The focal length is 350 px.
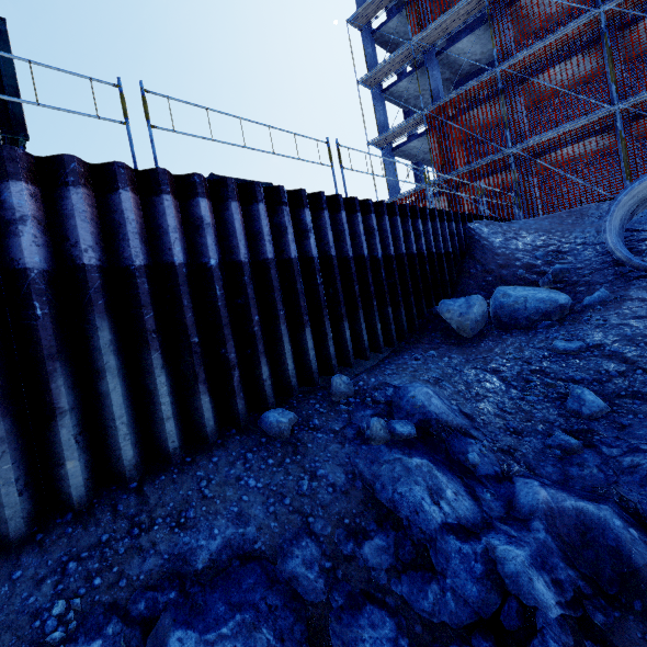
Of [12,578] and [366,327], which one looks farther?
[366,327]

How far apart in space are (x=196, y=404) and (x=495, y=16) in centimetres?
2244

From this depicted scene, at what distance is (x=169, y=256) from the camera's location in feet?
14.6

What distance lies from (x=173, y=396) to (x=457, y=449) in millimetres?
3709

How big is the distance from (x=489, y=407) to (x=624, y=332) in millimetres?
2873

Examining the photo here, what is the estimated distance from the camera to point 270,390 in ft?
17.4

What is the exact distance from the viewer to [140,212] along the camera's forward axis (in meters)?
4.32

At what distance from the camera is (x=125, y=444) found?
388 centimetres

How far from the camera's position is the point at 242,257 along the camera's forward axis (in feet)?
17.0

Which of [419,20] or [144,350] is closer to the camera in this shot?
[144,350]

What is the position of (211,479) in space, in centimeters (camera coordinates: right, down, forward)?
(-131, 181, 407)

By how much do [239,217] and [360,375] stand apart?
127 inches

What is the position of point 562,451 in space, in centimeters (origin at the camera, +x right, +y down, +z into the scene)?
(297, 159, 450)

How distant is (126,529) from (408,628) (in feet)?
8.96

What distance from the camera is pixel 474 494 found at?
407 cm

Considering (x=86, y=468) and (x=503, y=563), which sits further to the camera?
(x=86, y=468)

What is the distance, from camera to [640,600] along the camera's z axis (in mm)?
3032

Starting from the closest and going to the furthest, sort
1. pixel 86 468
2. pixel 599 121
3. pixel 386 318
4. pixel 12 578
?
pixel 12 578 < pixel 86 468 < pixel 386 318 < pixel 599 121

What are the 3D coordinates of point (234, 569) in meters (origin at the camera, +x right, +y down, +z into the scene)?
(-0.83, 2.25, 3.23)

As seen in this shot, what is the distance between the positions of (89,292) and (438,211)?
9024 mm

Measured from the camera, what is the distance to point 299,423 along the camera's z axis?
4995mm

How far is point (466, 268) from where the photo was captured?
10.1 meters

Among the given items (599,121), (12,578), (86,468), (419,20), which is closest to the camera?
(12,578)
